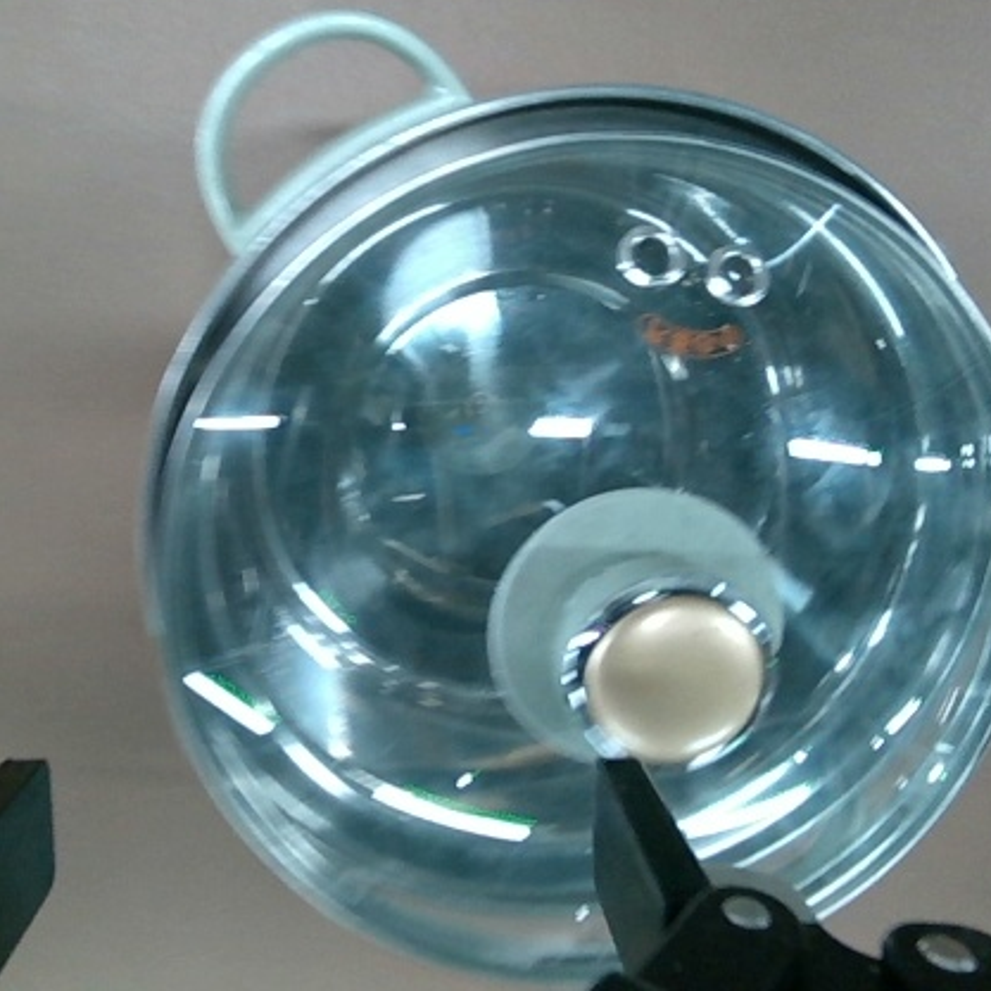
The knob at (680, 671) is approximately 4 centimeters in width.
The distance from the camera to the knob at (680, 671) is 19 centimeters.
